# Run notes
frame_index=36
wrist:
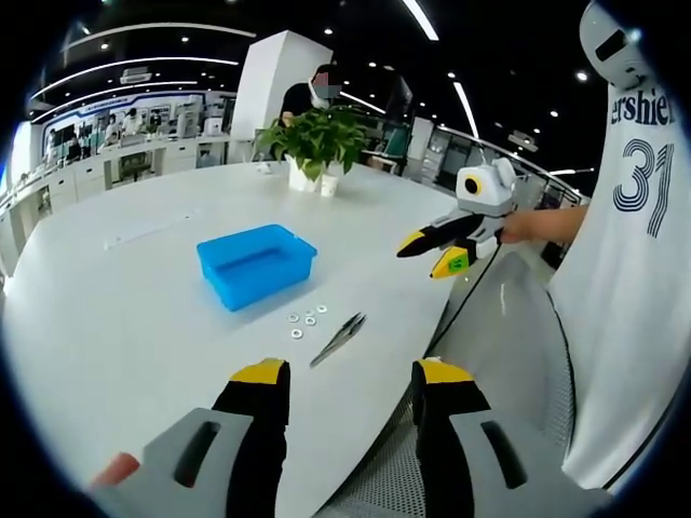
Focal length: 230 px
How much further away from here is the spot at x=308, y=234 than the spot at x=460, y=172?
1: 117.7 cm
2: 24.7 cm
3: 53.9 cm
2

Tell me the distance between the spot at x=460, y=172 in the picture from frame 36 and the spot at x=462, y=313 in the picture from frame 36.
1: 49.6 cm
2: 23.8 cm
2

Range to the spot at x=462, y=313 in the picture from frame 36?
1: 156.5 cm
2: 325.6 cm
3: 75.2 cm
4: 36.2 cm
4

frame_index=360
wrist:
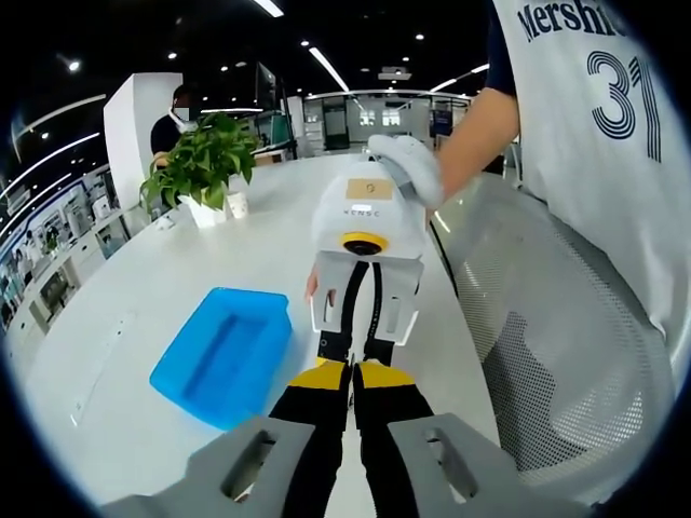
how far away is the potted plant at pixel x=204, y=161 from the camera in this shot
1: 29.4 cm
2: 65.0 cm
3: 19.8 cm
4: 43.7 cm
4

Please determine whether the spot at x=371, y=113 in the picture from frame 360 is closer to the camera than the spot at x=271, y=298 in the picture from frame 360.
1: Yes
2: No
2

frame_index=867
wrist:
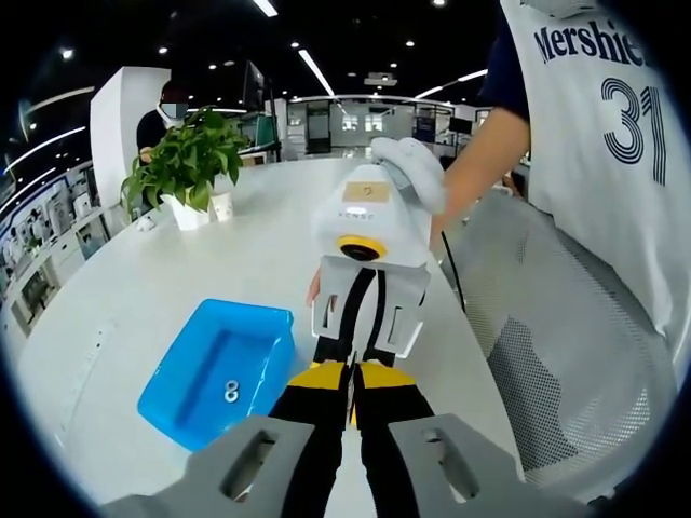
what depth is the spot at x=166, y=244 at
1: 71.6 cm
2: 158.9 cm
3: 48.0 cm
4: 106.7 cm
3

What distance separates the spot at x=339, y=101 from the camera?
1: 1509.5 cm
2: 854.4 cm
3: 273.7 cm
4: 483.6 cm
4

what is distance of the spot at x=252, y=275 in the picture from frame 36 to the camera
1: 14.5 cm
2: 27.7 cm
2

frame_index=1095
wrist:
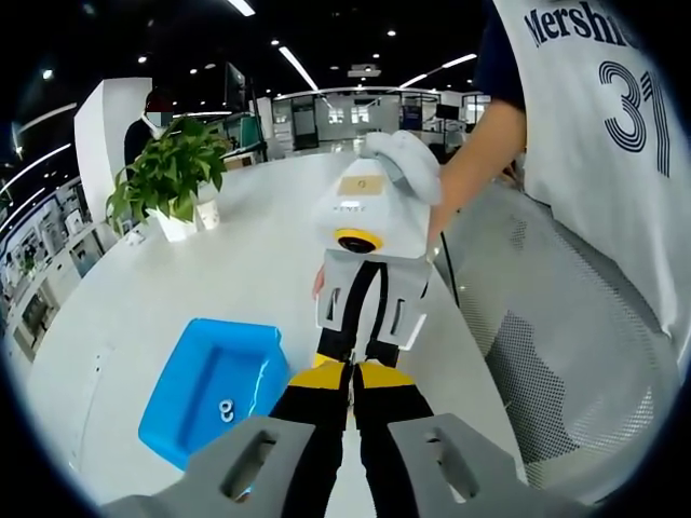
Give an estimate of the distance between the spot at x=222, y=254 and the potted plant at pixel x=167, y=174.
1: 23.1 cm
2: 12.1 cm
1

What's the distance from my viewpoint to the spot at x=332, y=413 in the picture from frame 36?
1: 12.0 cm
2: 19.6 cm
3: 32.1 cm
2

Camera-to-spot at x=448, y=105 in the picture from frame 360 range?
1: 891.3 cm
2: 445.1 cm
2

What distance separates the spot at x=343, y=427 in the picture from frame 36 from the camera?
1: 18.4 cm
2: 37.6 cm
1

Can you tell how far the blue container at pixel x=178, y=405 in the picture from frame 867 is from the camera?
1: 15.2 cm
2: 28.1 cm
1

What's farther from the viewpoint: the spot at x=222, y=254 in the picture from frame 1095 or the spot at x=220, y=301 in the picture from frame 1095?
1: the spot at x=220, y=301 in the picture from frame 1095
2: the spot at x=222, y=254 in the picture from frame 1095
2

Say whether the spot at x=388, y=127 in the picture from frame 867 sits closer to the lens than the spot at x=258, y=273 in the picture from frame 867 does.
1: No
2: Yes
1

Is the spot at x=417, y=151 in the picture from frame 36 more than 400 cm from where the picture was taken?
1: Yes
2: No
1

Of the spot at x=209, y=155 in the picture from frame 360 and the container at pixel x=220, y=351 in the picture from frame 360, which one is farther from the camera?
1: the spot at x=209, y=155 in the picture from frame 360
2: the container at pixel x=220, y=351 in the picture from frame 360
1

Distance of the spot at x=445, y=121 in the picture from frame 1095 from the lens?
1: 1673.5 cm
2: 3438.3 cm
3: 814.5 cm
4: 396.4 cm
4

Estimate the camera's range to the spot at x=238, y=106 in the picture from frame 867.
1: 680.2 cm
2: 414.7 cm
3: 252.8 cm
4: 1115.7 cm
2

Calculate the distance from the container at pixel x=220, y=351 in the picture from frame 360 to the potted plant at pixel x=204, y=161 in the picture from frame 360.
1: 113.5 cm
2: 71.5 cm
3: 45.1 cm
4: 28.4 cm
3

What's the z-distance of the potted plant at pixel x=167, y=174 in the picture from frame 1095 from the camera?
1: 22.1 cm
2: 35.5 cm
2

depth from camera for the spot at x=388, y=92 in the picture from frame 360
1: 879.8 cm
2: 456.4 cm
2

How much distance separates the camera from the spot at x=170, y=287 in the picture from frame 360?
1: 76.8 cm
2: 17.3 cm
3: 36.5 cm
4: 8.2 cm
3

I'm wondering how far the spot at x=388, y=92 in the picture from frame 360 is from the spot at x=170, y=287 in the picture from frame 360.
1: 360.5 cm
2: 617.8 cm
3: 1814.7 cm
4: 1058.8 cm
2

